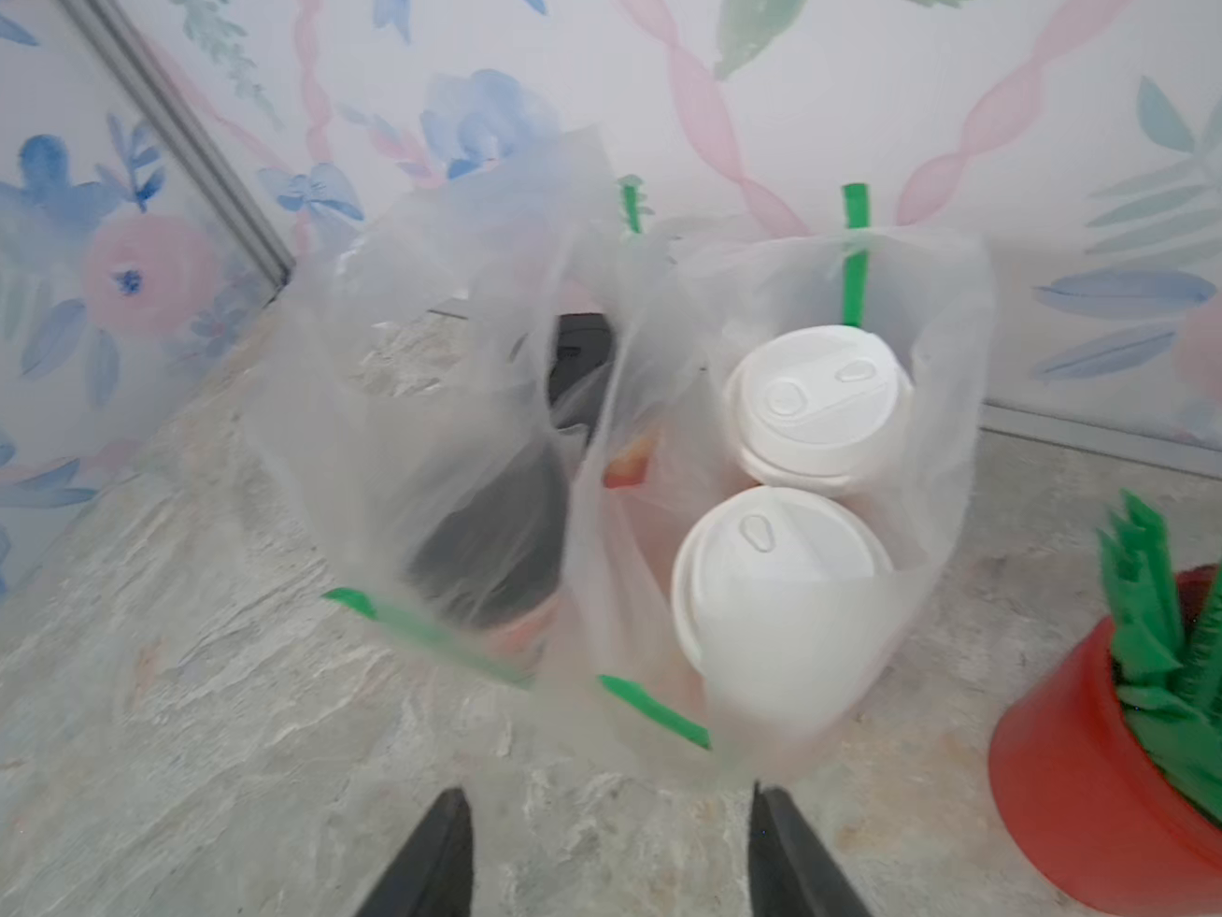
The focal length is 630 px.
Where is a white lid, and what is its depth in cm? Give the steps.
Position in the image: (821, 388)
Opposite edges: (815, 327), (827, 477)
Size in the image = √((827 − 815)² + (477 − 327)²) = 150 px
Physical size ≈ 7.1 cm
Distance from the camera = focal length × physical size / size in the image = 630 × 7.1 / 150 = 29.8 cm
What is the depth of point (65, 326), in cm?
62.9
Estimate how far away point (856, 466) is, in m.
0.276
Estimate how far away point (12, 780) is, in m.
0.469
